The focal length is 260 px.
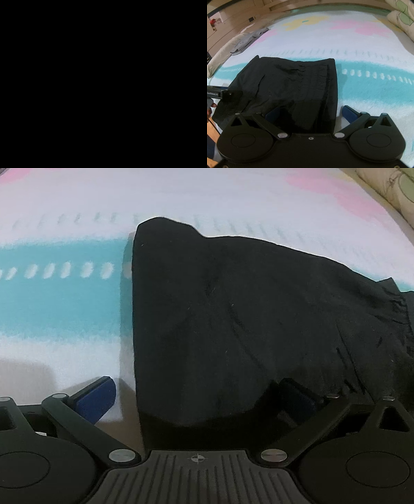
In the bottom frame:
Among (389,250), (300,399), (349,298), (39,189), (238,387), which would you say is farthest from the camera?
(389,250)

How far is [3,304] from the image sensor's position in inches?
6.05

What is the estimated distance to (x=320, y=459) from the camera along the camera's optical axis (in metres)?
0.059

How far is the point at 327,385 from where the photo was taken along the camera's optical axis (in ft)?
0.525

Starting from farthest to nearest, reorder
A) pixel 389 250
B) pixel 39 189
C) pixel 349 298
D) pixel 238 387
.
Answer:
pixel 389 250 > pixel 39 189 > pixel 349 298 > pixel 238 387

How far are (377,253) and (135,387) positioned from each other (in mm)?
397

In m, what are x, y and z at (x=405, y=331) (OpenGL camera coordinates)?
(0.206, 0.001, -0.208)

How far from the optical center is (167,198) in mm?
274

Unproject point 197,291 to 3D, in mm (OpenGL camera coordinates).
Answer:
(-6, 29, -167)

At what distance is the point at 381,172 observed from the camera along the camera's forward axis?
523 millimetres

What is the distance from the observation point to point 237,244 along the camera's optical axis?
198 millimetres

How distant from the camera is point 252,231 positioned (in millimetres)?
268

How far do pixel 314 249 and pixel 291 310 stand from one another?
148mm

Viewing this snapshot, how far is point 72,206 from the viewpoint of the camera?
23.3cm

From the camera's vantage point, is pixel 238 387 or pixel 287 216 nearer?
pixel 238 387

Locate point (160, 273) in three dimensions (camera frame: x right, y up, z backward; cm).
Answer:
(-3.1, 4.2, -16.6)

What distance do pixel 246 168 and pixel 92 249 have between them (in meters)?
0.338

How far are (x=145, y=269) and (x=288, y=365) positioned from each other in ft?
0.375

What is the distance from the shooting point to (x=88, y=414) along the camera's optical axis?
10.5 cm

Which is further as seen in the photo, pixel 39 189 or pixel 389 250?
pixel 389 250

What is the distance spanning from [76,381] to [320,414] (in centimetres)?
13.4

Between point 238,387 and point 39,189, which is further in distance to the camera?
point 39,189

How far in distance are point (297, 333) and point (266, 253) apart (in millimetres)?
72
